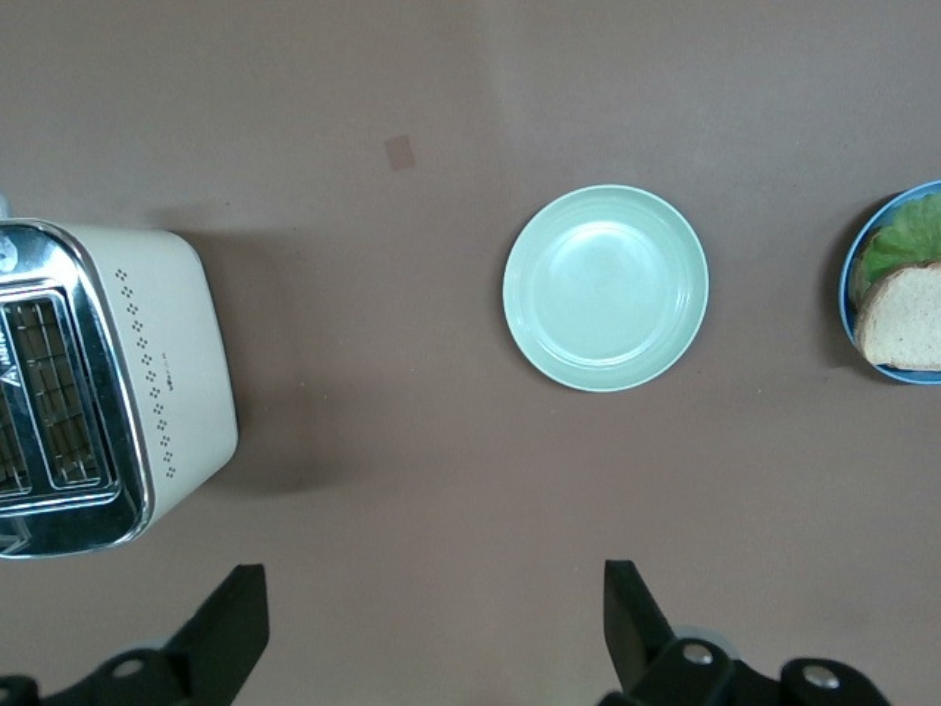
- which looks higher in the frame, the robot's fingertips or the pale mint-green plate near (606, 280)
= the pale mint-green plate near (606, 280)
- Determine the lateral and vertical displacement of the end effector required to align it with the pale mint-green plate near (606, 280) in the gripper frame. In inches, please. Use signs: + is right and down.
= (5.5, -4.1)
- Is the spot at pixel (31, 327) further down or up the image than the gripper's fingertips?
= up
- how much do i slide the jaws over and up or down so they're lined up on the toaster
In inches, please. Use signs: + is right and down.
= (-9.8, -0.1)
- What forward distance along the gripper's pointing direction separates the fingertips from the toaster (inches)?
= 9.8
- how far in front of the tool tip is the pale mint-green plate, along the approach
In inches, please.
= 16.3
